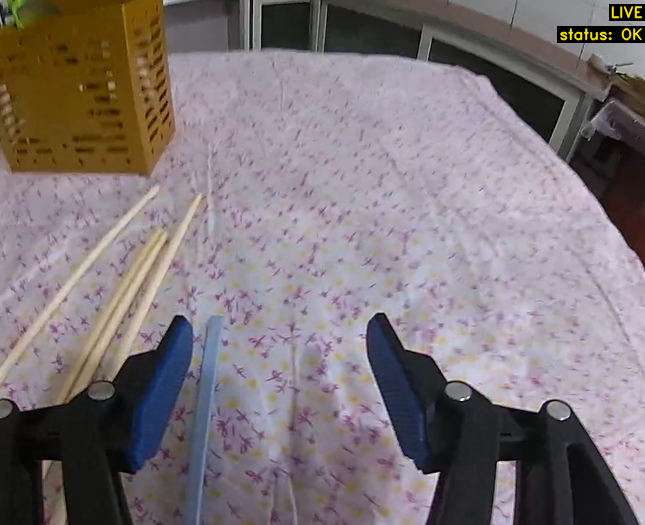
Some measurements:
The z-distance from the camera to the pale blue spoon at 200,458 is 13.2 cm.
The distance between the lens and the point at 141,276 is 18.6 cm.
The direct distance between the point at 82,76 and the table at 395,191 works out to 23.9 cm.
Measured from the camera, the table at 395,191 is 25.9 cm away.
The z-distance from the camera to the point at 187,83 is 35.8 cm.
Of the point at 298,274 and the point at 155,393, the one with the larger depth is the point at 298,274.
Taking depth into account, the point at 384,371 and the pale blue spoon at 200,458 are 8.9 cm apart.
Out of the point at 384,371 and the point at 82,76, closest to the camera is the point at 384,371.
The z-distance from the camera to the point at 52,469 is 10.9 cm.
